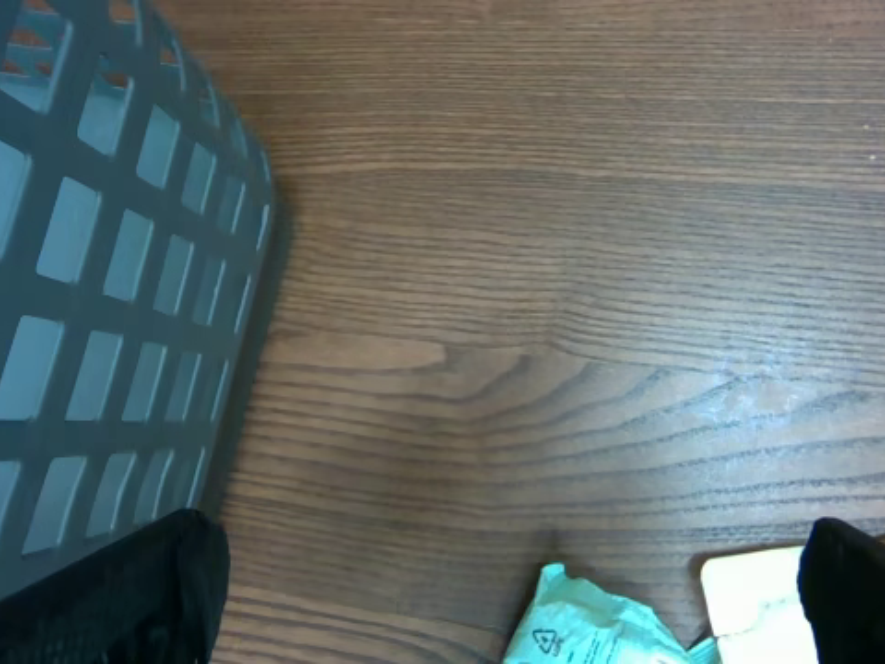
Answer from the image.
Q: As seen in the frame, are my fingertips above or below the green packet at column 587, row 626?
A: Above.
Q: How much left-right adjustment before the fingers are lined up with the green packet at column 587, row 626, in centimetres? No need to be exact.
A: Right: 3 cm.
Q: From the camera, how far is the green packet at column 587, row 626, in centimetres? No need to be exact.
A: 23 cm.
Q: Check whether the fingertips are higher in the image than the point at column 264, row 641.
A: Yes.
